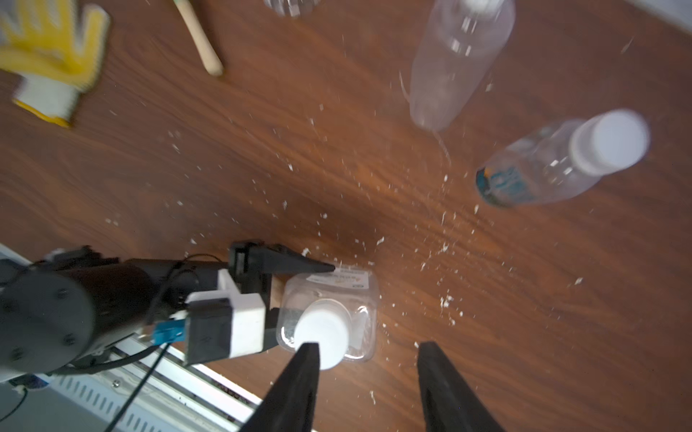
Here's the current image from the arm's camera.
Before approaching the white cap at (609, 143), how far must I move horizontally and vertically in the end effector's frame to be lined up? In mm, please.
right: 178mm / up: 55mm
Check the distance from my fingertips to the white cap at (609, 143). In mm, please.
219mm
